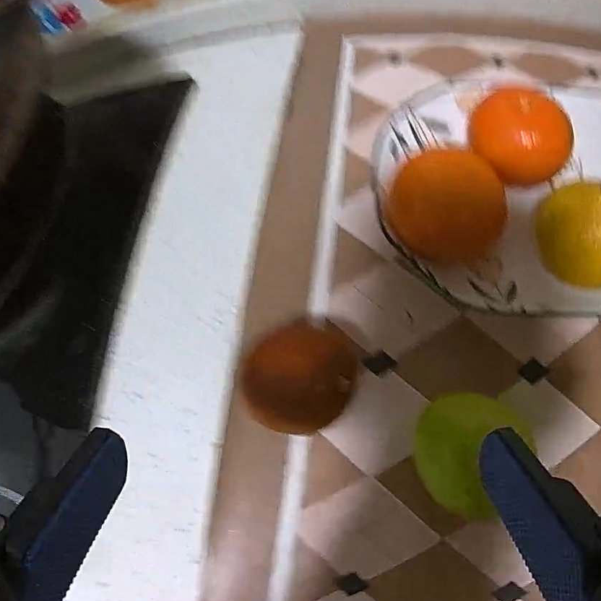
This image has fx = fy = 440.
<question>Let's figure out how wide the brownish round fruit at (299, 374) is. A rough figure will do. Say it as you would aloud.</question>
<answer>two inches</answer>
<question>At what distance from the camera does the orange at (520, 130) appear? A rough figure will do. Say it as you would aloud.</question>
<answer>eight inches</answer>
